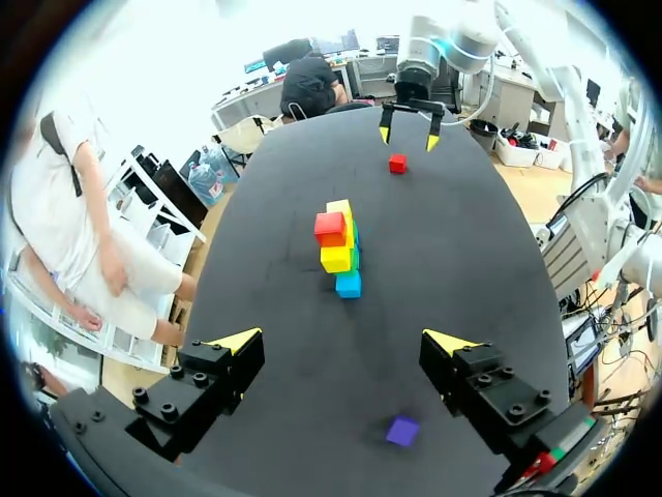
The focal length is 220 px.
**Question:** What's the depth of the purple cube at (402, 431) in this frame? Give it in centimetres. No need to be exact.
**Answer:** It's roughly 18 centimetres from the lens.

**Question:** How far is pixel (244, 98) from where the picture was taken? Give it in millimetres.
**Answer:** About 2475 millimetres from the camera.

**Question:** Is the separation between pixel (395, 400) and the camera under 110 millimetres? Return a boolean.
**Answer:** False

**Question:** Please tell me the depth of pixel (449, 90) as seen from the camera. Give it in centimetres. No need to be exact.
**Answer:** Around 119 centimetres.

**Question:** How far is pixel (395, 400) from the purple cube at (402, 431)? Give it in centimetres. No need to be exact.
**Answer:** The distance is about 5 centimetres.

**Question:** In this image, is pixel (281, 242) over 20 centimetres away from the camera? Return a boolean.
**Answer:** True

